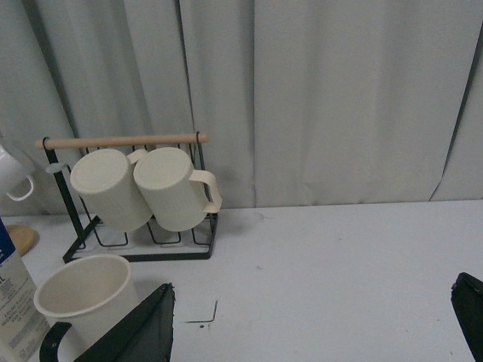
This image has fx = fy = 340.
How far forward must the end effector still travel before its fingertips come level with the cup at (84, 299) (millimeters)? 220 mm
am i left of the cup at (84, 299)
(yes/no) no
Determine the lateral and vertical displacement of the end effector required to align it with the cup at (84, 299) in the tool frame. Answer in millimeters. 233 mm left, then 227 mm down
